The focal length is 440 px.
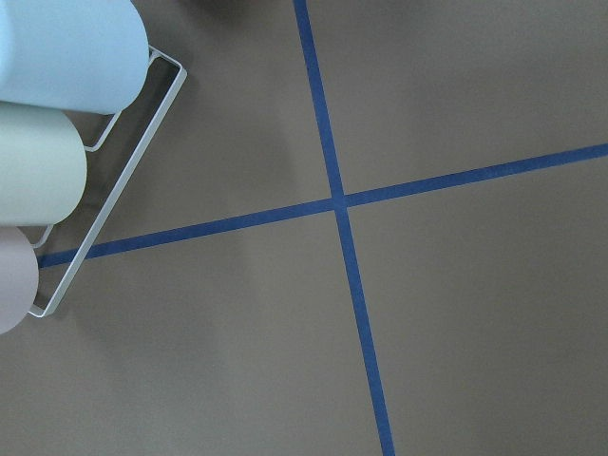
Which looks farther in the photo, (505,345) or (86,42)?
(505,345)

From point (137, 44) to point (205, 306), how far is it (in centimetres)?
19.6

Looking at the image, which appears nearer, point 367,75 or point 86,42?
point 86,42

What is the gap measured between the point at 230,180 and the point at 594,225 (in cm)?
28.9

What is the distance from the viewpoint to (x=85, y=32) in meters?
0.23

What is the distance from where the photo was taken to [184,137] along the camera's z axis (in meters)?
0.35

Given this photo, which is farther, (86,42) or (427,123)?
(427,123)

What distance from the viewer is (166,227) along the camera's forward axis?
0.35m

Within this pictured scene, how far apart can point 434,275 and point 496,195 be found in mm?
79

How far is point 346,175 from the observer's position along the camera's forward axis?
350 millimetres

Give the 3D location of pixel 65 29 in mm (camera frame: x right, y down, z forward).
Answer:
(-120, -101, 221)

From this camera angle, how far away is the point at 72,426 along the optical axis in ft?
1.17

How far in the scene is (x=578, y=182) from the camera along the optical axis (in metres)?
0.35

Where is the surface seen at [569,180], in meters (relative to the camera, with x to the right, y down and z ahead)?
(0.208, -0.039, 0.347)

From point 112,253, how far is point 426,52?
0.969ft

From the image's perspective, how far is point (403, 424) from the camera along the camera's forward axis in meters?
0.35

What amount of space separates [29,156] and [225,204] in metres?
0.14

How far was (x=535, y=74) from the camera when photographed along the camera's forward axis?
0.35m

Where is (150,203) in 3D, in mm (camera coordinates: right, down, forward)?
(-123, -21, 353)

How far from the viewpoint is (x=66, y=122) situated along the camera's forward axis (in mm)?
260

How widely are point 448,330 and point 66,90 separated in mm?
308
